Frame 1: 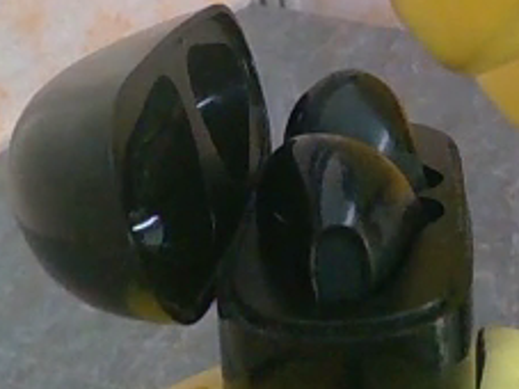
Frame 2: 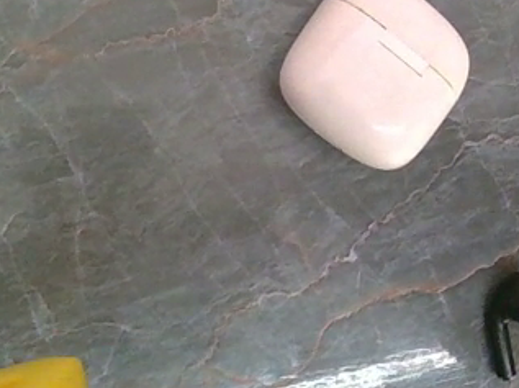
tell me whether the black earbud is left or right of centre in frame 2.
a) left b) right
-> b
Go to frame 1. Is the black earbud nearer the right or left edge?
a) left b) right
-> b
